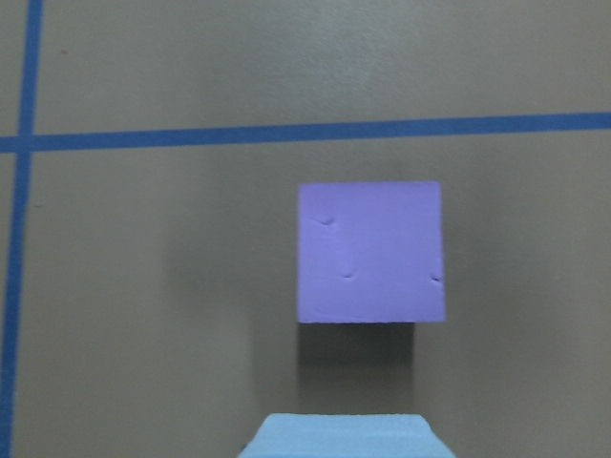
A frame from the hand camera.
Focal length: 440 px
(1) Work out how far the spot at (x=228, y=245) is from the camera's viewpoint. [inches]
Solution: around 9.9 inches
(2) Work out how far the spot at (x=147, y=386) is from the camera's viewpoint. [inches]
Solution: around 9.7 inches
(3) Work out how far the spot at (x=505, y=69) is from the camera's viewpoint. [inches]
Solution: around 10.1 inches
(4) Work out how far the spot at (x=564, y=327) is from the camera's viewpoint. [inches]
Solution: around 9.5 inches
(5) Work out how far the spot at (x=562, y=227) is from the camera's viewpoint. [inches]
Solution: around 9.7 inches
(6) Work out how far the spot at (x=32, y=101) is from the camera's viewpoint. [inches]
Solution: around 10.5 inches
